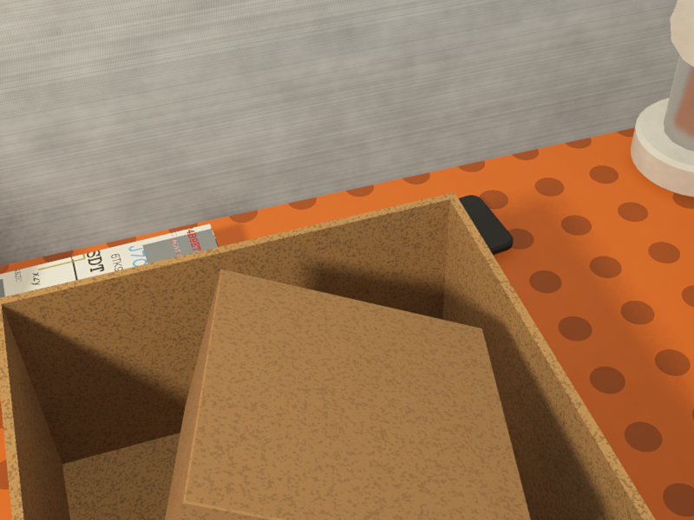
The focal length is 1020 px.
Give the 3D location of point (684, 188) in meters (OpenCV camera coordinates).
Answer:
(0.302, -0.064, 0.916)

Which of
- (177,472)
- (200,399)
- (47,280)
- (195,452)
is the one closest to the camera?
(195,452)

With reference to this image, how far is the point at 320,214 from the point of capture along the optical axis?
36.23 inches

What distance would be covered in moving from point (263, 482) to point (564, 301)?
18.38 inches

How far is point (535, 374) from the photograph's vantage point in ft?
1.951

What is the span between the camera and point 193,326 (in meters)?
0.678

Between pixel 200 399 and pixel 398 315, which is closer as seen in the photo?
pixel 200 399

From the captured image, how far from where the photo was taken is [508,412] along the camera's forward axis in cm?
65.8

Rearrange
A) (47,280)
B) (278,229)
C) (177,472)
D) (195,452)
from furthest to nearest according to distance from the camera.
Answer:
(278,229) → (47,280) → (177,472) → (195,452)

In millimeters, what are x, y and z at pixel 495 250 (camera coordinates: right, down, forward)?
(127, -8, 873)

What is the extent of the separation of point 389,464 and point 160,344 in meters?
0.267

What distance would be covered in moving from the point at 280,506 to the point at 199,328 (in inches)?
11.02

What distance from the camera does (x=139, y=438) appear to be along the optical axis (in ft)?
2.420

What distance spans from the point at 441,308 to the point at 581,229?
0.705ft

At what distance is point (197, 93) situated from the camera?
3.762ft

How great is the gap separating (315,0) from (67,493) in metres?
0.619

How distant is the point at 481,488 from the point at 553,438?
0.463ft

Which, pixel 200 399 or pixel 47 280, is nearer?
pixel 200 399

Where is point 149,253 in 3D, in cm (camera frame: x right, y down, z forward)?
(-16.0, -0.5, 82.9)

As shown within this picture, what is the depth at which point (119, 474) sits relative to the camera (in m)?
0.723

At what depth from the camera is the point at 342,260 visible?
680mm

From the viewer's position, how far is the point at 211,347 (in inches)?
19.51

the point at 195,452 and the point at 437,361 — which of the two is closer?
the point at 195,452
